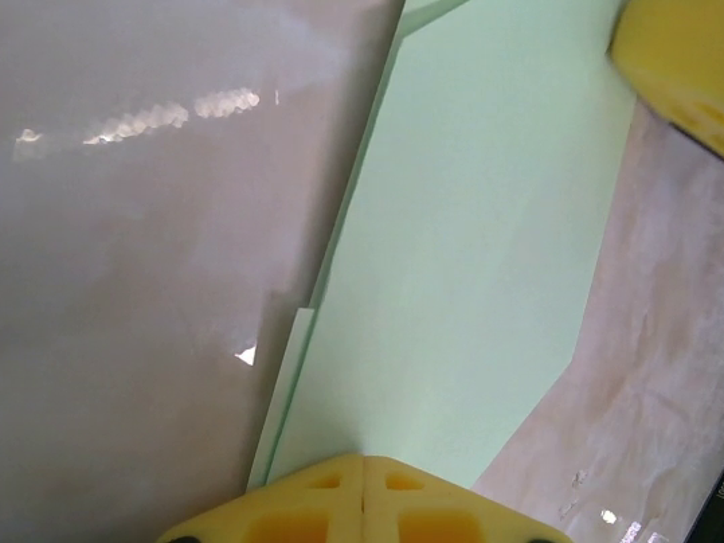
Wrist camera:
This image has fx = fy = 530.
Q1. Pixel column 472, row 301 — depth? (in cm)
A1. 10.9cm

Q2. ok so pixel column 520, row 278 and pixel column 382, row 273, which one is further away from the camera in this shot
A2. pixel column 520, row 278

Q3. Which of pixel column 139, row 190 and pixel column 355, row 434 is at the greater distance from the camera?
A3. pixel column 355, row 434

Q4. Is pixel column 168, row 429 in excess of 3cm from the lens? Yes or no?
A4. yes

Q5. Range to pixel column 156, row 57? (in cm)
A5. 6.0cm

